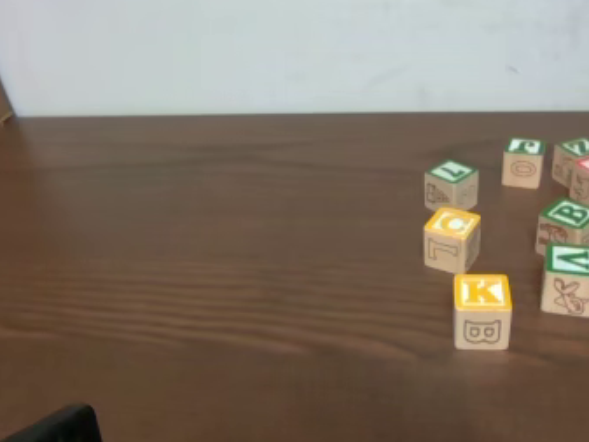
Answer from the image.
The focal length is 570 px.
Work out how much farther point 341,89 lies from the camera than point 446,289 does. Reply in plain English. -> With point 446,289 set to zero depth, point 341,89 sits at 26.0 centimeters.
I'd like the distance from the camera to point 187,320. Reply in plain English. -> The camera sees point 187,320 at a depth of 36.4 centimeters.
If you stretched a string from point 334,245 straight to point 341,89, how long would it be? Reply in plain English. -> The real-world distance between point 334,245 and point 341,89 is approximately 25.7 centimeters.
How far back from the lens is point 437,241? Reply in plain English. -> The estimated depth of point 437,241 from the camera is 35.6 centimeters.
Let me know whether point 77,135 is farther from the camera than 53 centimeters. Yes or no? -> yes
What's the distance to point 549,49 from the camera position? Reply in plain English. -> The z-distance from the camera to point 549,49 is 52.9 centimeters.
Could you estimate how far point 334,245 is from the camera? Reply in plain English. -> As far as I can tell, point 334,245 is 40.9 centimeters from the camera.
